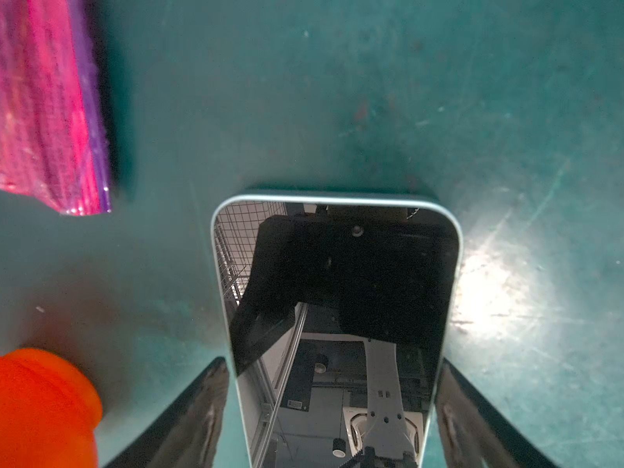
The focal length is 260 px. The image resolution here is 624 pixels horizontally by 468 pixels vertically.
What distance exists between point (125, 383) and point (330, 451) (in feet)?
0.32

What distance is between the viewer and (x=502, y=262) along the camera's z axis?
0.08 meters

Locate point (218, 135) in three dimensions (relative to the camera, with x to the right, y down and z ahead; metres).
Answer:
(-0.028, -0.028, 0.080)

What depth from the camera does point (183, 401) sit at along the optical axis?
0.249 feet

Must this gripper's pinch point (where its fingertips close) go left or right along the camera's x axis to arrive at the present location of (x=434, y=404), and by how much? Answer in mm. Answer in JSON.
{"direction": "right", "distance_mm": 39}

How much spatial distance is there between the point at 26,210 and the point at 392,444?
16.0 centimetres

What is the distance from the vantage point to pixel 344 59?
0.219 feet

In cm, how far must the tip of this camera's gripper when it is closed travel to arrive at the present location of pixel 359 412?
2.1

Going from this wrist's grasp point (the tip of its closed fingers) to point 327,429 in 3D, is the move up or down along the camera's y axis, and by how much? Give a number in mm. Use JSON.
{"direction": "down", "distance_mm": 25}

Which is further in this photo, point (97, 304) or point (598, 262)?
point (97, 304)

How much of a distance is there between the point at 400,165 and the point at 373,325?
4.9 cm

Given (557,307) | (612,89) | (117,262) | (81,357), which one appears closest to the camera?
(612,89)

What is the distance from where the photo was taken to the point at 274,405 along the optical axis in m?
0.11

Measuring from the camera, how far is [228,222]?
0.08 metres

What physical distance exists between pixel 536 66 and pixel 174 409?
4.82 inches

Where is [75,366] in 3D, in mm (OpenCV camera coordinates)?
(-109, 57, 130)

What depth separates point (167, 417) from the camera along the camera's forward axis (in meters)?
0.07

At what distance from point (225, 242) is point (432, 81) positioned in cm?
7.4

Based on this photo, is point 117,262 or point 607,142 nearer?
point 607,142

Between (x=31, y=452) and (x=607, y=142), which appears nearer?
(x=607, y=142)

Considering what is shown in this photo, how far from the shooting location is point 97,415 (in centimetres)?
13.3

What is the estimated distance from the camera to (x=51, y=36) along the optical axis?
6.8 centimetres

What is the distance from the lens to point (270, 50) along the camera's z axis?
2.73 inches

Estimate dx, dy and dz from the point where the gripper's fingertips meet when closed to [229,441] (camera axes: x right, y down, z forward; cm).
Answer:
(-4.4, 4.5, 3.5)

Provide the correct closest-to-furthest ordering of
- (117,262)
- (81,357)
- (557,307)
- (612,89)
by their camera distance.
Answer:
(612,89) < (557,307) < (117,262) < (81,357)

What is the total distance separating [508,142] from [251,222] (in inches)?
2.94

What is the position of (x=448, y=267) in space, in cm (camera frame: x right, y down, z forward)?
(4.1, 0.9, 7.7)
